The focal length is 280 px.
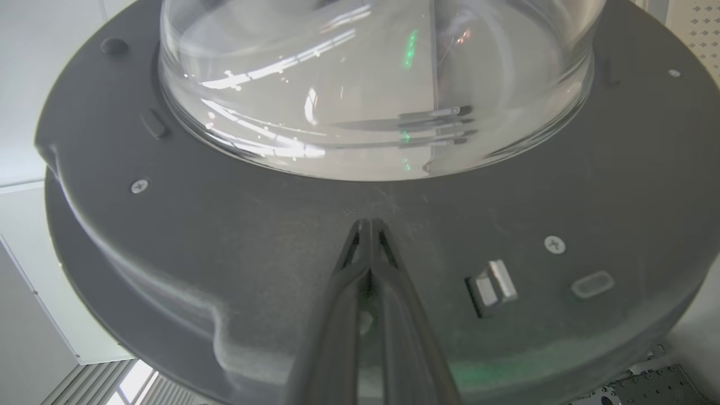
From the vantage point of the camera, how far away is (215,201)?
0.141m

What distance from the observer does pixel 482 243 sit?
0.406ft

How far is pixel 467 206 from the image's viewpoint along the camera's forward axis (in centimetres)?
13.6
